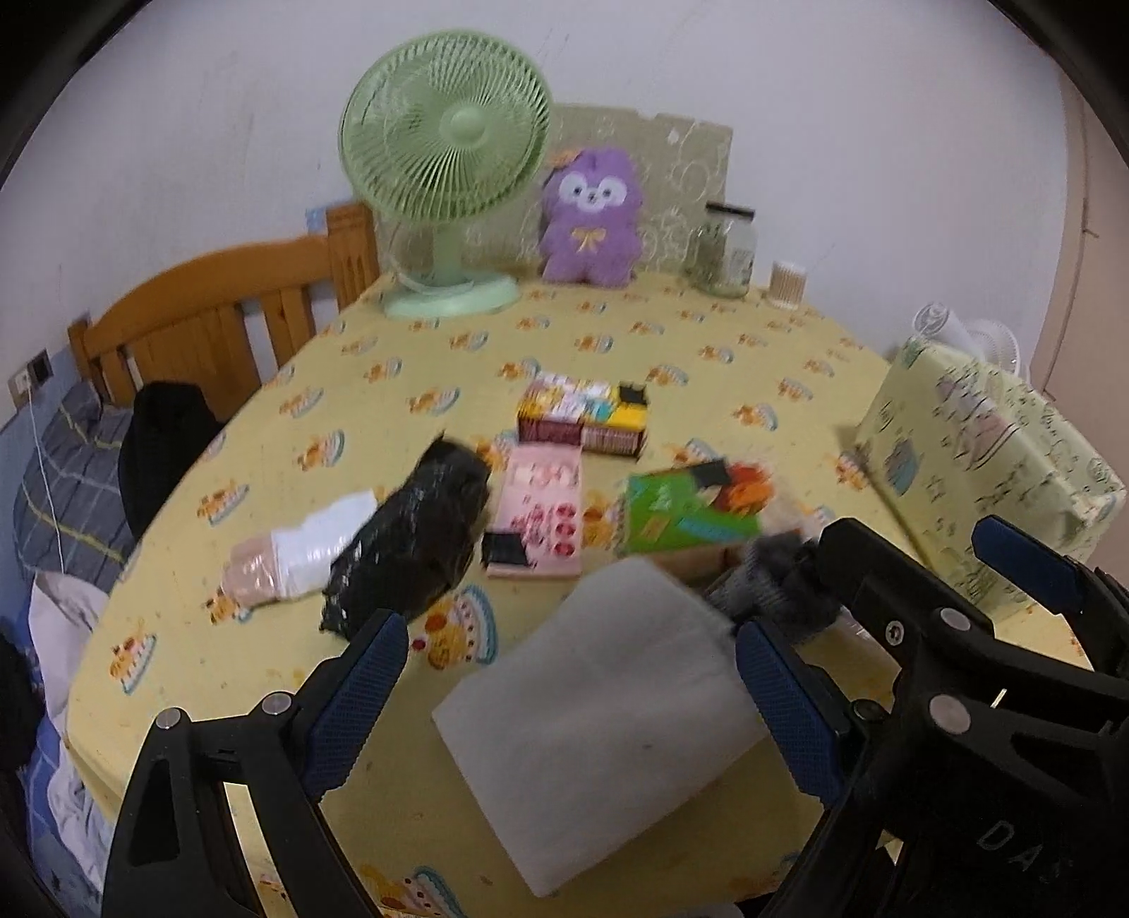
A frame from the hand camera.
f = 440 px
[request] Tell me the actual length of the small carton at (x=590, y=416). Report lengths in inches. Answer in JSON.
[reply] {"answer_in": 2.8}
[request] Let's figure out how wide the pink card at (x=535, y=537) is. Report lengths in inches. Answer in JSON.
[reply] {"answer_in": 1.5}
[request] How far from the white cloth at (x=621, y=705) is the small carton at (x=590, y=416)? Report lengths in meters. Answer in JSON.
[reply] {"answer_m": 0.165}
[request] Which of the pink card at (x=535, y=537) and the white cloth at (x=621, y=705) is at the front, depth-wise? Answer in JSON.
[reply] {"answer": "white cloth"}
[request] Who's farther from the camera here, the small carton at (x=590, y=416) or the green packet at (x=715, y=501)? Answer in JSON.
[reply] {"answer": "small carton"}
